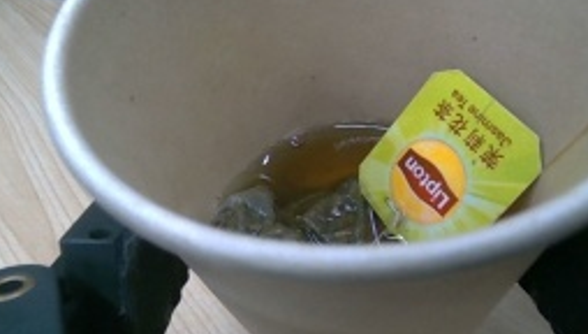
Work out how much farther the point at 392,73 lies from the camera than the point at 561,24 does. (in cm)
3.9 cm

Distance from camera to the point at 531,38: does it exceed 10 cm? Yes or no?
No

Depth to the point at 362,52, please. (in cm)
11.5 cm

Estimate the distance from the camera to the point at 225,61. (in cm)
10.1 cm

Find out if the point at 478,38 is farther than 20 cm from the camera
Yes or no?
No

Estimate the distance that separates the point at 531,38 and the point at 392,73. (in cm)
3.7 cm

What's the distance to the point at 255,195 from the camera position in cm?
12.5 cm

